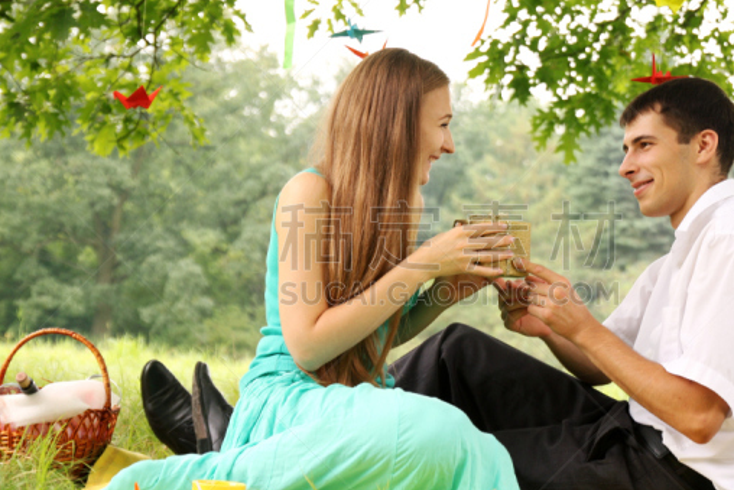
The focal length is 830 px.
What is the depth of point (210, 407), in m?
3.00
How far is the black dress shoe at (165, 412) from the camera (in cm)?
319.1
